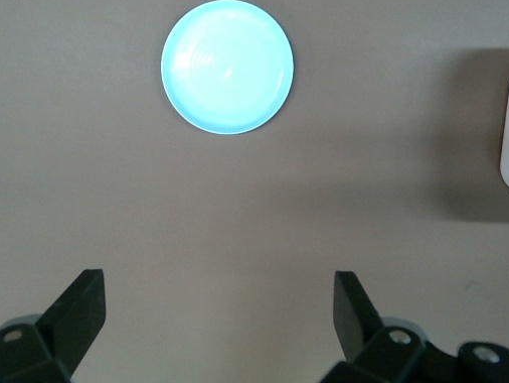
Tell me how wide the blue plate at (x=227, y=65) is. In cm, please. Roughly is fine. The physical width of the blue plate at (x=227, y=65) comes out to 19 cm.
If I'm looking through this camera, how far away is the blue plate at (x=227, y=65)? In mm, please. Along the camera's viewing axis, the blue plate at (x=227, y=65) is 559 mm out.
